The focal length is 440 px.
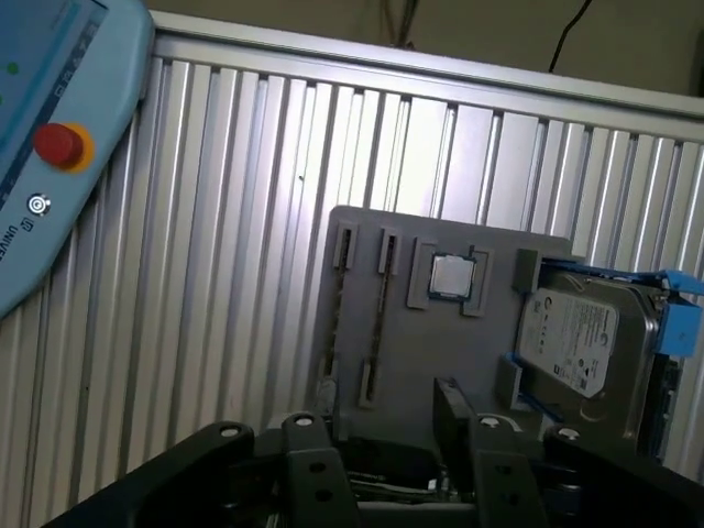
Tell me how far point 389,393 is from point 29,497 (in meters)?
0.333

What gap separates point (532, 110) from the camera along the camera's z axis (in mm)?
361

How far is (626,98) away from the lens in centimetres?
35.9

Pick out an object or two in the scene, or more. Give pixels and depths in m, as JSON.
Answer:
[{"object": "grey holder tray", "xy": [429, 341], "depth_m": 0.368}, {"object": "silver hard drive", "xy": [582, 341], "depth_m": 0.276}]

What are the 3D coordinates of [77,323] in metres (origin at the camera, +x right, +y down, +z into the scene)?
(-0.236, 0.047, 0.369)

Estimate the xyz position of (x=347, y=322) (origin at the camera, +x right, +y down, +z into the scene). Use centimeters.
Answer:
(-0.5, 4.5, 36.5)

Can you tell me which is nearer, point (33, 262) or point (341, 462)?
point (341, 462)

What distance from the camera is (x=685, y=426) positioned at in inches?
15.24

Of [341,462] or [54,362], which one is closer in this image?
[341,462]

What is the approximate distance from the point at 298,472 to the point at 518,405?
291mm

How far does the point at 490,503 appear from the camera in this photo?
0.252ft

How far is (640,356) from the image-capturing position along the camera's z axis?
0.226 m

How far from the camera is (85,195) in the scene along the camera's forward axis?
0.333 meters

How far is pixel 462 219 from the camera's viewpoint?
0.367m

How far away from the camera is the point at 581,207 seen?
14.54 inches

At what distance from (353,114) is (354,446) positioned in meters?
0.266

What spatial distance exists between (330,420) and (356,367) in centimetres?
24.6

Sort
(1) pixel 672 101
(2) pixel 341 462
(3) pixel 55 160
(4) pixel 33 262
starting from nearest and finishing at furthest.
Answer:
(2) pixel 341 462
(3) pixel 55 160
(4) pixel 33 262
(1) pixel 672 101
